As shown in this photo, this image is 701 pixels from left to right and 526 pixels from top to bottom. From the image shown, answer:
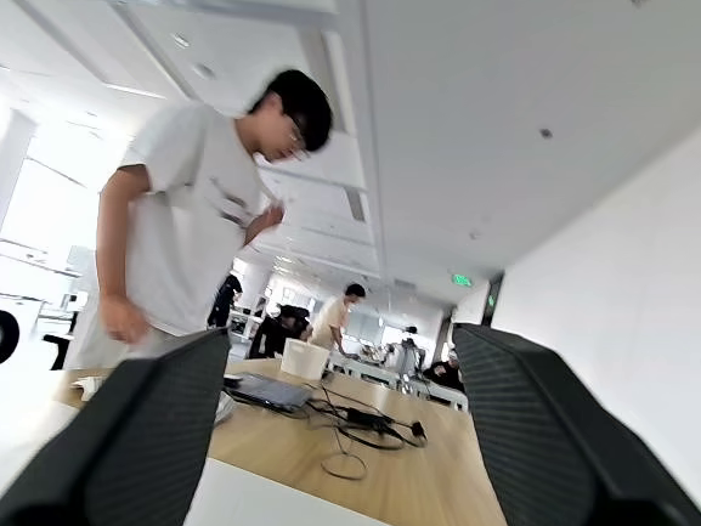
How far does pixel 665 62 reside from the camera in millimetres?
1335

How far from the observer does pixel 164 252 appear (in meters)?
0.918

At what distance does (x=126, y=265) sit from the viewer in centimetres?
88.3

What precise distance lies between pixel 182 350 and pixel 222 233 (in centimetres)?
100.0

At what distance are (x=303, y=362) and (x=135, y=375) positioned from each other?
1.261 metres

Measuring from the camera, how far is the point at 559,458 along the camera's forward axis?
0.188 feet

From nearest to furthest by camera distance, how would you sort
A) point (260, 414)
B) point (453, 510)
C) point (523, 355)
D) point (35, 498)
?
point (35, 498)
point (523, 355)
point (453, 510)
point (260, 414)

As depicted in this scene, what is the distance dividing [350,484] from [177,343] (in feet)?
1.824

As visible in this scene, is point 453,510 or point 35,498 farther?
point 453,510

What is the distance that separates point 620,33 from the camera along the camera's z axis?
129.5 cm

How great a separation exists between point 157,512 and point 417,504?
0.582 m

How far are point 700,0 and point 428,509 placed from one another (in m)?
1.592

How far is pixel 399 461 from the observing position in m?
0.711

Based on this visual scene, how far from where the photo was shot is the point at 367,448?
726 mm

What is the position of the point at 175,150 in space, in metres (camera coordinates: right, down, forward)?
(-0.416, -0.267, 0.911)

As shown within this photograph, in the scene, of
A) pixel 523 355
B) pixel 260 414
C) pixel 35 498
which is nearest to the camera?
pixel 35 498

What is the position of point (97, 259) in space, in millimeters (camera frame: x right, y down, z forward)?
(-553, -7, 823)

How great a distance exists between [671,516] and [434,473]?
2.508 ft

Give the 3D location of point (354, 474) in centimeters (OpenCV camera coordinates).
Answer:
(0.6, 34.3, 57.4)

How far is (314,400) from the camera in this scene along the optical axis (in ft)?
3.196

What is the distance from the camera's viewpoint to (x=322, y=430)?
764 mm

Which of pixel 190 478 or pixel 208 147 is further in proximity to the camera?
pixel 208 147

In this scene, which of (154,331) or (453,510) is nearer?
(453,510)
